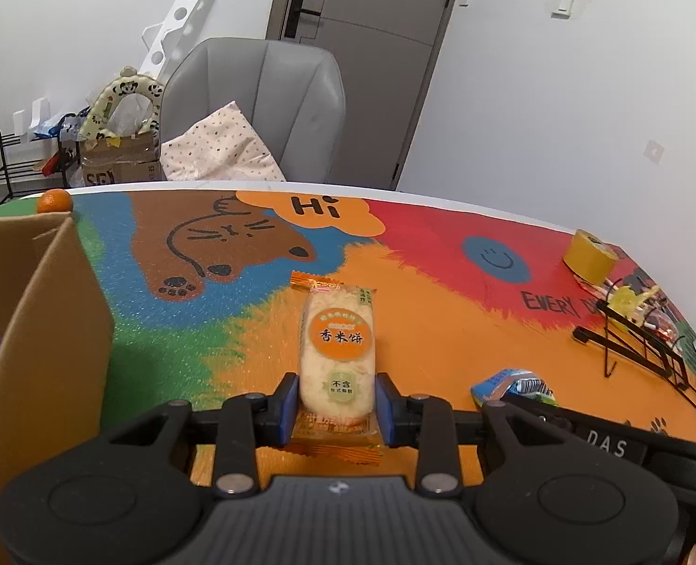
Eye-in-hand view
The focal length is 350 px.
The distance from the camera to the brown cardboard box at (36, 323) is 9 cm.
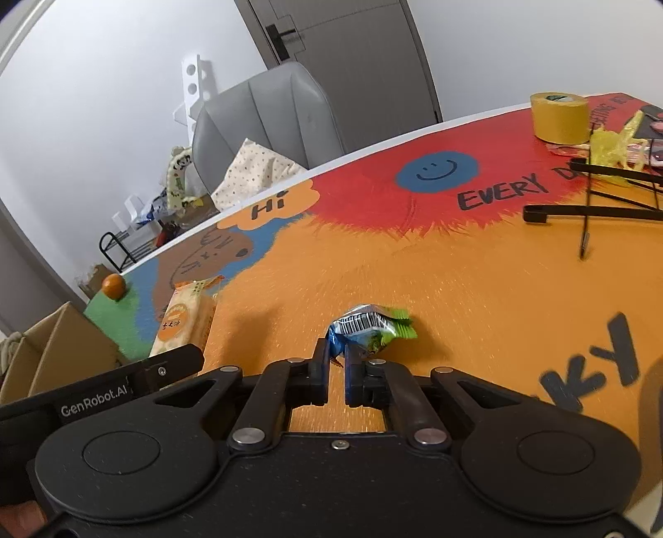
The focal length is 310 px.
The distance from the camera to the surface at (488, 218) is 24 cm.
